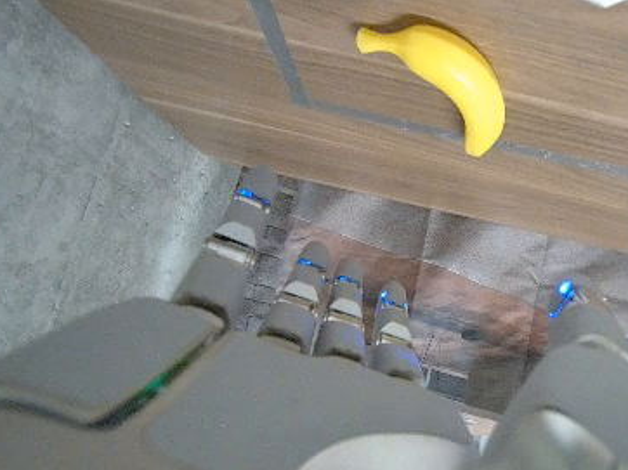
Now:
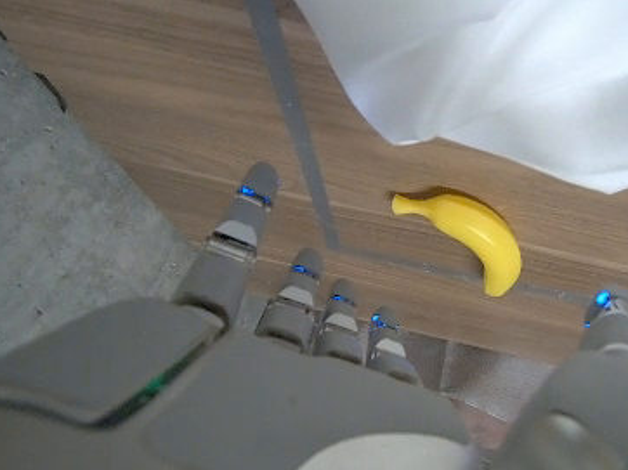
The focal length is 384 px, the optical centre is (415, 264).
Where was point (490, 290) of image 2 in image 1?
[471, 149]
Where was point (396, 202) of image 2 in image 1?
[362, 36]
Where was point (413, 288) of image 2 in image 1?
[392, 151]
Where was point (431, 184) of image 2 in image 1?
[401, 11]
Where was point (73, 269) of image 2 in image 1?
[5, 123]
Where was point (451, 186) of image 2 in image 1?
[425, 14]
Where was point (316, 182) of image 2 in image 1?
[266, 12]
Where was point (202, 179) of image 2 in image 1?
[132, 10]
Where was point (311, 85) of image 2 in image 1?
out of view
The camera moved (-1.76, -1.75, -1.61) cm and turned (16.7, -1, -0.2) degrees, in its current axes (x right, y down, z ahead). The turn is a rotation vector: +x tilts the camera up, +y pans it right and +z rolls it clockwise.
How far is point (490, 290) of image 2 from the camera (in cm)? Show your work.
Match in image 1: (471, 149)
Lens distortion: small, but non-square pixels can throw off triangulation
Estimated depth ≈ 40.2 cm
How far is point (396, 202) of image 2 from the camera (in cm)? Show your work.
Match in image 1: (362, 36)
Lens distortion: small, but non-square pixels can throw off triangulation
Estimated depth ≈ 33.7 cm
